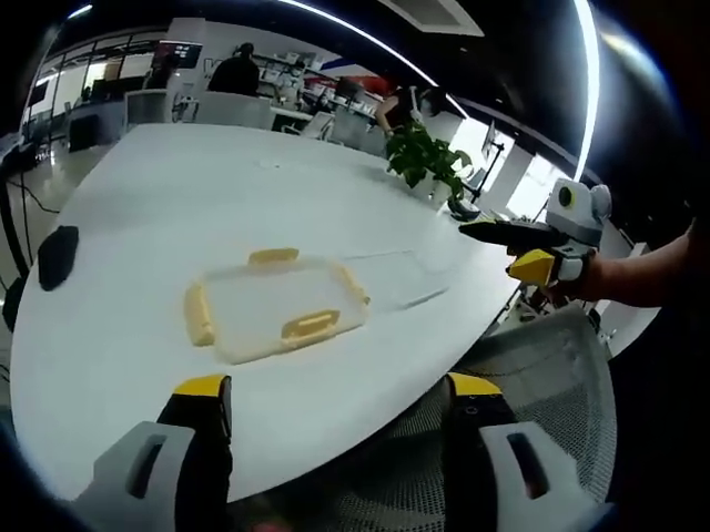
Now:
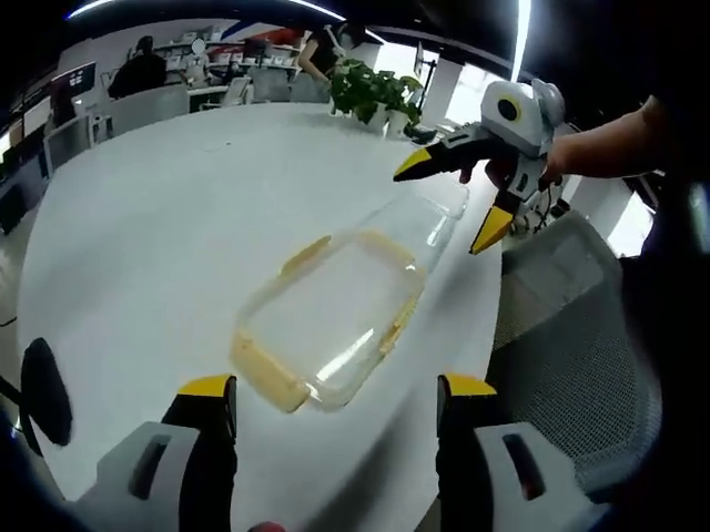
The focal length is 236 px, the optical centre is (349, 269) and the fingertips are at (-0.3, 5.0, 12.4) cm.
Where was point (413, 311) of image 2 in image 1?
[334, 331]
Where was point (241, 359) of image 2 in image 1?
[189, 296]
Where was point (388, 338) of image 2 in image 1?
[294, 336]
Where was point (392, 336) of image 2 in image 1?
[299, 337]
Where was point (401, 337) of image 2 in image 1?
[313, 346]
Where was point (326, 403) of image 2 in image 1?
[221, 353]
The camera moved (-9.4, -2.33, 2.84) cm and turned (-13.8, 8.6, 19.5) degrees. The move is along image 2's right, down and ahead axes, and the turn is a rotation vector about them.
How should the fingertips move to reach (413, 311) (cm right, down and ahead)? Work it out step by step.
Match in image 1: (334, 331)
Lens distortion: small
Without the rotation = (334, 331) rotated by (13.8, -8.6, -19.5) degrees = (311, 282)
Parallax in x = 311 - 413 = -102 px
Pixels from centre = 311 - 349 = -38 px
Depth = (focal length · move right - pixels from centre · move ahead) / parallax = (236 · (-9.4) - (-38) · 2.84) / (-102) = (-2218.4 - (-107.92)) / (-102) = -2110.48 / (-102) = 20.7 cm
Right of the camera ≈ 5.8 cm
Down from the camera ≈ 3.9 cm
Offset = (right, down, depth) - fingertips = (5.8, 3.9, 20.7) - (-0.3, 5.0, 12.4) = (6.1, -1.1, 8.3) cm
Is that point where the fingertips would close? no
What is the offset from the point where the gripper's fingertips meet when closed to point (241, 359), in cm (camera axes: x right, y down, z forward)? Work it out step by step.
Match in image 1: (189, 296)
Lens distortion: too large to triangulate
Depth by eye ≈ 14.5 cm
Right of the camera ≈ -7.6 cm
Down from the camera ≈ 6.4 cm
Offset = (right, down, depth) - fingertips = (-7.6, 6.4, 14.5) - (-0.3, 5.0, 12.4) = (-7.3, 1.4, 2.1) cm
Is that point where the fingertips would close? no
